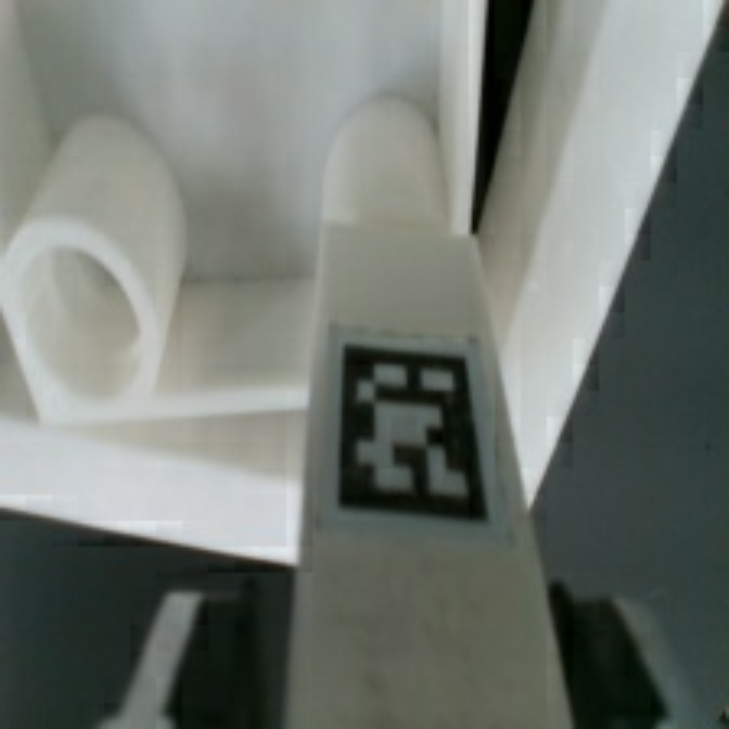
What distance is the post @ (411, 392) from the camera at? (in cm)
8.2 cm

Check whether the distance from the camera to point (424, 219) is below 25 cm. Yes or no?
yes

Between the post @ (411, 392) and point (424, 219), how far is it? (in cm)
3.5 cm

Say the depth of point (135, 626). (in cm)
21.0 cm

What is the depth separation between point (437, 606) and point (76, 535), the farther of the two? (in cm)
12.0 cm

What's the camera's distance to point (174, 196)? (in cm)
13.2 cm

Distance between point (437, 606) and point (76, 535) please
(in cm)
16.8 cm

